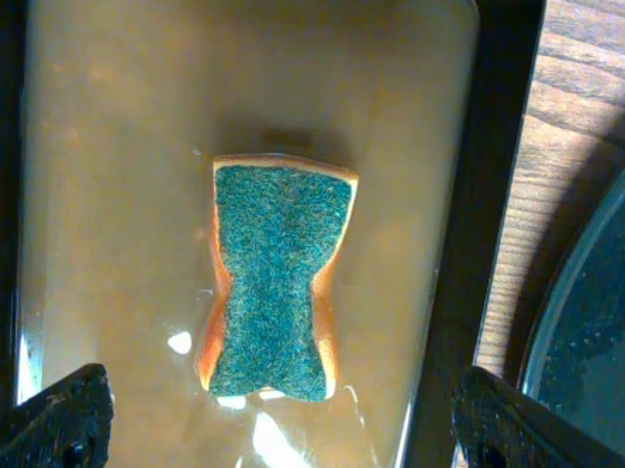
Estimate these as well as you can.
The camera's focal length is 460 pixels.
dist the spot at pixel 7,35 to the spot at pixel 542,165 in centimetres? 21.6
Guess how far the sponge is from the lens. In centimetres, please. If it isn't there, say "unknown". 16.5
